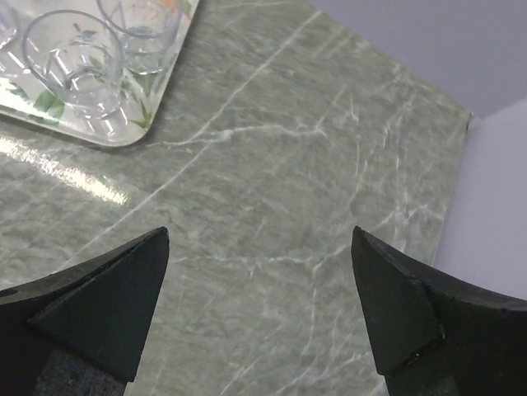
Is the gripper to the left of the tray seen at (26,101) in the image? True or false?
False

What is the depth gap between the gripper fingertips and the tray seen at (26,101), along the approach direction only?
231 millimetres

